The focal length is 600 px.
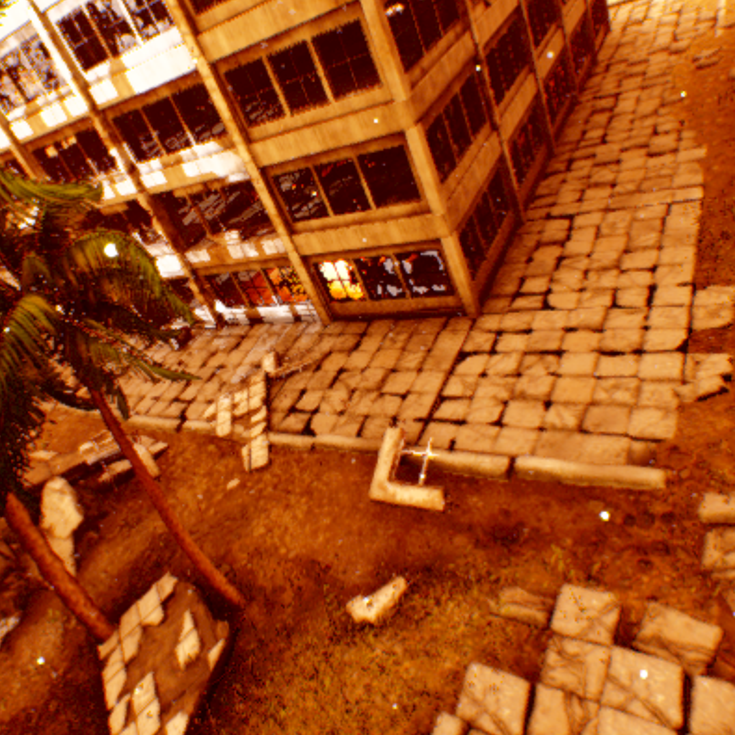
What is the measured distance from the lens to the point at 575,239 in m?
18.5

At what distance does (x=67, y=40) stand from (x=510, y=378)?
15770 millimetres

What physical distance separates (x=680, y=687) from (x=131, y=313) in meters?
8.92

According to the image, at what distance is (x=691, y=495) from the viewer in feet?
35.9

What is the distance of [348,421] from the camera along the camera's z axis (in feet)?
51.0

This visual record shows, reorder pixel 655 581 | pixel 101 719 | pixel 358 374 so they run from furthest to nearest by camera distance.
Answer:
pixel 358 374, pixel 101 719, pixel 655 581

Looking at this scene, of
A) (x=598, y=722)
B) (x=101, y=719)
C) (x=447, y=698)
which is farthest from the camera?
(x=101, y=719)

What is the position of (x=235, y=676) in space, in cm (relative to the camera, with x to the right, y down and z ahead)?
(-245, 550, 1090)

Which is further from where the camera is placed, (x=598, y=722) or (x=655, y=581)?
(x=655, y=581)

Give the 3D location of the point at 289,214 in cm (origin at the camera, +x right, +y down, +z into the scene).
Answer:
(-240, -458, 1729)

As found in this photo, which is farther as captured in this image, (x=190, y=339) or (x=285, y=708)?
(x=190, y=339)

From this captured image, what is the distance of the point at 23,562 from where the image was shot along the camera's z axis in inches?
568

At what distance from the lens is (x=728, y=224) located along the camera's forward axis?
1656 centimetres

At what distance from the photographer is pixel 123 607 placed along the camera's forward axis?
42.8 ft

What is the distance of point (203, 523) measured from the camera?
46.9 ft

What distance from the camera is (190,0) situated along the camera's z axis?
13.8m

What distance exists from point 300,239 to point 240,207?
674cm

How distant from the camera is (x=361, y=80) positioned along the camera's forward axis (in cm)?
1718

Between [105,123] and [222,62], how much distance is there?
17.6ft

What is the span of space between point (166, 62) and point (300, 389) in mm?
9833

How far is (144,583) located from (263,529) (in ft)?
9.72

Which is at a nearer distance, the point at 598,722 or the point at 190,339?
the point at 598,722

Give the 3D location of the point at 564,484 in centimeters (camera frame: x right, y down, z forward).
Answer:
(368, 219, 1226)
